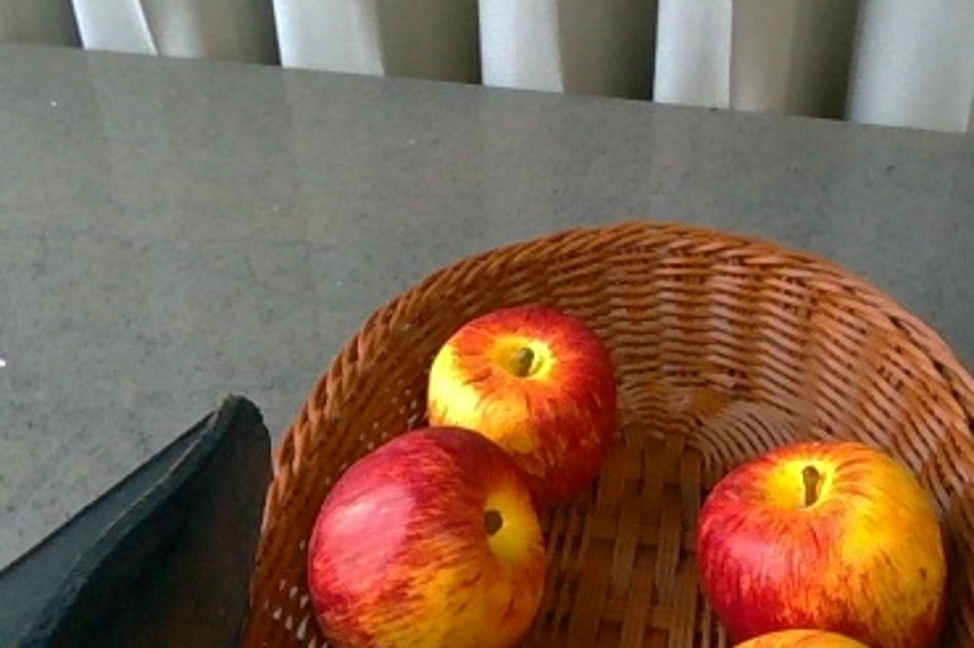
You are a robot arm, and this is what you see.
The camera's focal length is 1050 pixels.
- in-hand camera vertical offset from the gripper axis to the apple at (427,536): down by 0.154 m
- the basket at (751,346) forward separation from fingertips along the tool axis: 0.277 m
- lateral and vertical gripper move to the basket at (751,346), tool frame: right by 0.060 m / down by 0.201 m
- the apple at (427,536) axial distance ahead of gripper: 0.130 m
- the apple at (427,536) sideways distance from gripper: left by 0.053 m
